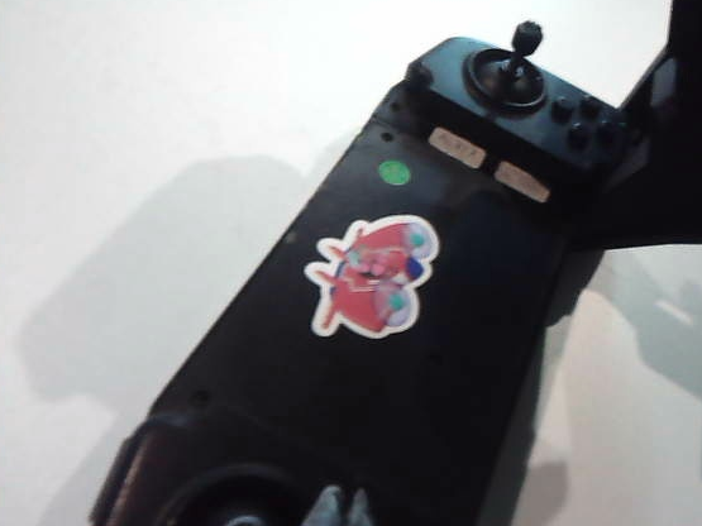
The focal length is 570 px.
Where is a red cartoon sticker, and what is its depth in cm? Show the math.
Location: (372, 278)
Opposite edges: (306, 276), (429, 276)
Size in pixels = 429 - 306 = 123 px
Physical size ≈ 3.5 cm
Distance from the camera = focal length × physical size / size in pixels = 570 × 3.5 / 123 = 16.2 cm
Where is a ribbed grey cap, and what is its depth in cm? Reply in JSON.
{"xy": [526, 37], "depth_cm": 18.6}
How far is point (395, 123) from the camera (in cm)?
19.4
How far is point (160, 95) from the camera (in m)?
0.20
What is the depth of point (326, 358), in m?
0.14
